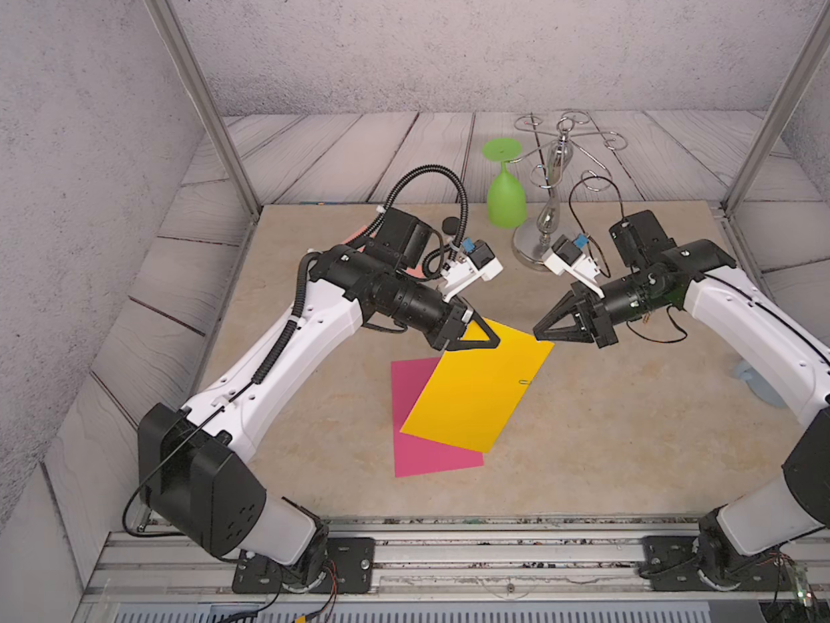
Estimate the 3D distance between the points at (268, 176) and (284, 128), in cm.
15.5
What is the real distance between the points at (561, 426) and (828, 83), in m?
0.805
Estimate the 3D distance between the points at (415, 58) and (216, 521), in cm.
83.4
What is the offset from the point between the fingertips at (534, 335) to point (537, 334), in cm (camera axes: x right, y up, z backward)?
0.4, 0.2, 0.6
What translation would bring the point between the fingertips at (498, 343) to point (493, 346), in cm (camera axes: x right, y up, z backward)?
-0.7, -0.3, 0.6
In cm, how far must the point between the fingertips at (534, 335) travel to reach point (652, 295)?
17.2
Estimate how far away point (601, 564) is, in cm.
75.8
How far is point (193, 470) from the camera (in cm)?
40.5
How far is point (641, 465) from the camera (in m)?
0.841
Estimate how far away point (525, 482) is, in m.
0.827
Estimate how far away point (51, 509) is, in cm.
66.7
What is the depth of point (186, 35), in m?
0.941
